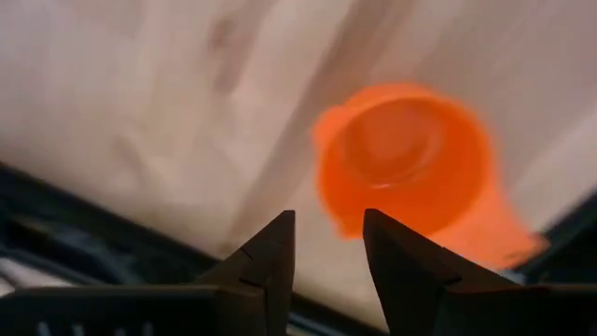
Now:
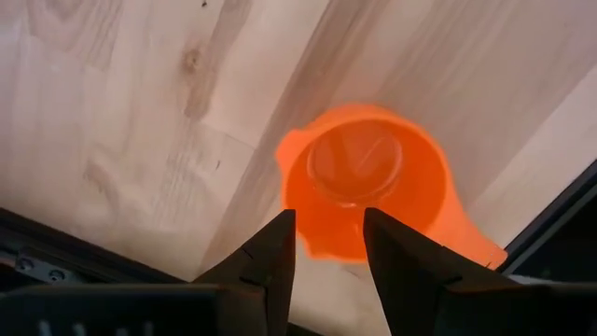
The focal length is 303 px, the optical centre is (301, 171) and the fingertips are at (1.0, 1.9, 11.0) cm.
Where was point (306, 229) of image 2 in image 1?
[336, 208]
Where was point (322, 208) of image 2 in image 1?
[354, 188]
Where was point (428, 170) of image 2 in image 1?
[466, 153]
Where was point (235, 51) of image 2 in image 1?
[269, 24]
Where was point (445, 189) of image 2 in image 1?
[483, 173]
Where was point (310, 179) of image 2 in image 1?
[342, 156]
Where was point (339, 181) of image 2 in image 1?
[373, 161]
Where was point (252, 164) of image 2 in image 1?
[283, 138]
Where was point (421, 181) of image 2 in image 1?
[456, 164]
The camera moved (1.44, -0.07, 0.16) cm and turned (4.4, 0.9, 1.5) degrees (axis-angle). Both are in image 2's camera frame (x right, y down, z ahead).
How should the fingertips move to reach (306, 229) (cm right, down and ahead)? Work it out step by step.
In image 1: (336, 208)
Lens distortion: small
Without the rotation = (336, 208) rotated by (-4.4, -0.9, -1.5) degrees = (333, 231)
Shift in x = 333 - 306 = 27 px
Pixels from centre = 333 - 301 = 32 px
Depth = (focal length · move right - pixels from centre · move ahead) / shift = (303 · 1.44 - 32 · 0.16) / 27 = (436.32 - 5.12) / 27 = 431.2 / 27 = 16.0 cm
Right of the camera = (x - centre x) · depth / focal length = (306 - 301) · 16.0 / 303 = 0.3 cm
Down from the camera = (y - centre y) · depth / focal length = (229 - 171) · 16.0 / 303 = 3.1 cm
Offset = (right, down, depth) - fingertips = (0.3, 3.1, 16.0) - (1.0, 1.9, 11.0) = (-0.7, 1.2, 5.0) cm
Between the fingers? no
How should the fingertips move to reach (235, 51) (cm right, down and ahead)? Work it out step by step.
In image 1: (269, 24)
Lens distortion: small
Without the rotation = (269, 24) rotated by (-4.4, -0.9, -1.5) degrees = (262, 52)
Shift in x = 262 - 235 = 27 px
Pixels from centre = 262 - 301 = -39 px
Depth = (focal length · move right - pixels from centre · move ahead) / shift = (303 · 1.44 - (-39) · 0.16) / 27 = (436.32 - (-6.24)) / 27 = 442.56 / 27 = 16.4 cm
Right of the camera = (x - centre x) · depth / focal length = (235 - 301) · 16.4 / 303 = -3.6 cm
Down from the camera = (y - centre y) · depth / focal length = (51 - 171) · 16.4 / 303 = -6.5 cm
Offset = (right, down, depth) - fingertips = (-3.6, -6.5, 16.4) - (1.0, 1.9, 11.0) = (-4.6, -8.4, 5.4) cm
Between the fingers? no
